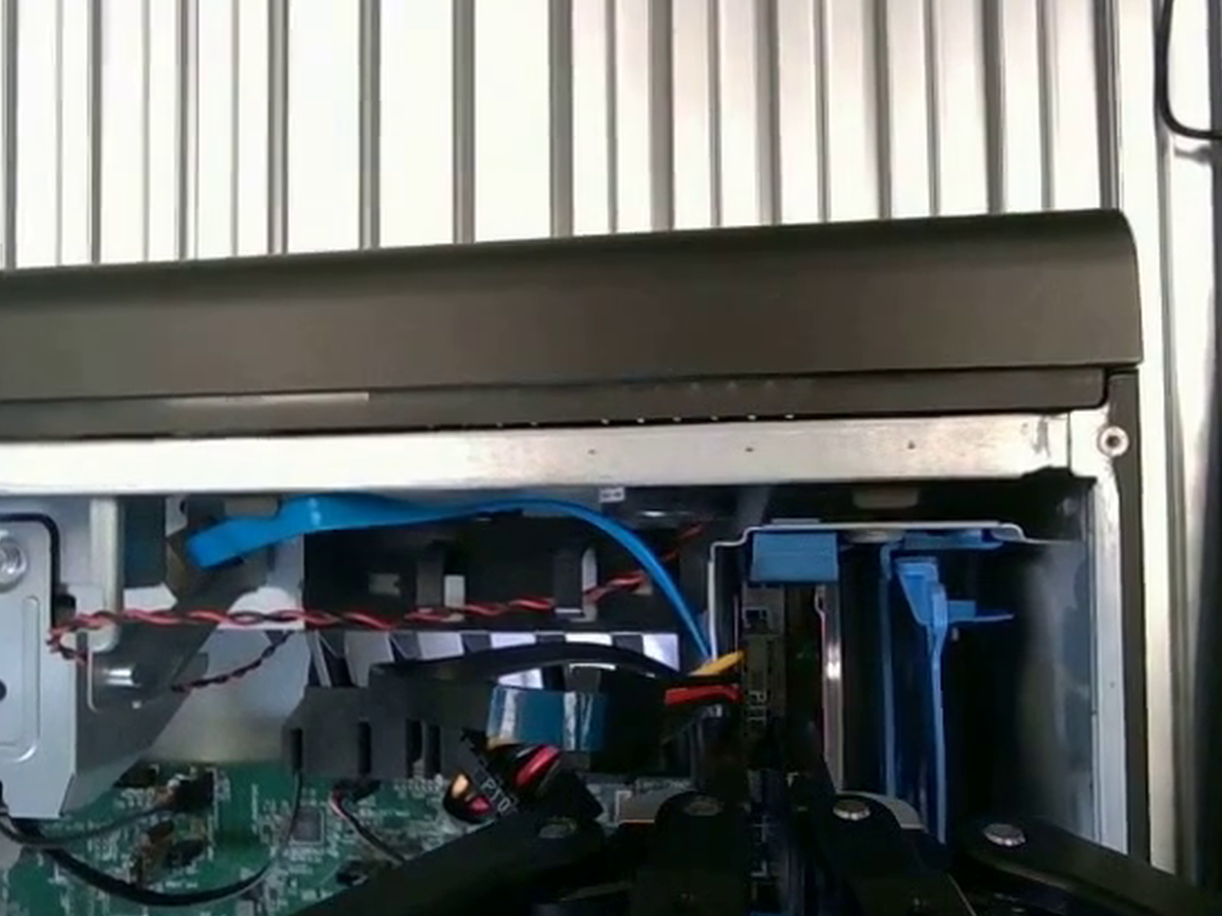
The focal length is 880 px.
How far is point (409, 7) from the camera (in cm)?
35.6
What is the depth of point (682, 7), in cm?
34.4
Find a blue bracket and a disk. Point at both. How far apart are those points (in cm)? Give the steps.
Blue bracket: at (791, 557), depth ≈ 16.7 cm
Disk: at (762, 653), depth ≈ 17.3 cm
Difference across the image ≈ 2.0 cm
Depth difference = 17.3 − 16.7 = 0.6 cm
Straight-line distance = √(difference across the image² + depth difference²) = √(2.0² + 0.6²) = 2.1 cm
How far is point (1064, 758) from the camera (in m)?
0.183
